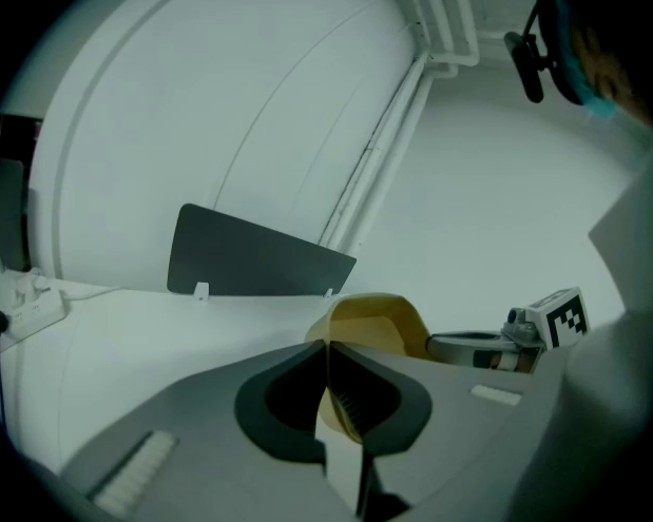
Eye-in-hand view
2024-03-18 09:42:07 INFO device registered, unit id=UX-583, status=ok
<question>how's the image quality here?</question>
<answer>a bit dim and soft, with dark corners</answer>
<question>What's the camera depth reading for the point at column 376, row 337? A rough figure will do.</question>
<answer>Around 7 inches</answer>
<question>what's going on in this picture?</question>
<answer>a wide-angle view over a gripper with dark jaws at a yellowish open container on a white table, with a dark panel and a white wall behind it.</answer>
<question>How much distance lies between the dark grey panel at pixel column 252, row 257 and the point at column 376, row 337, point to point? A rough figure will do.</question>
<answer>Around 16 inches</answer>
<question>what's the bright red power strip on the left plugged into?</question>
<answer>the power strip on the left is white, not red, and i can't see what it's plugged into.</answer>
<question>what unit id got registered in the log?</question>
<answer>ux-583</answer>
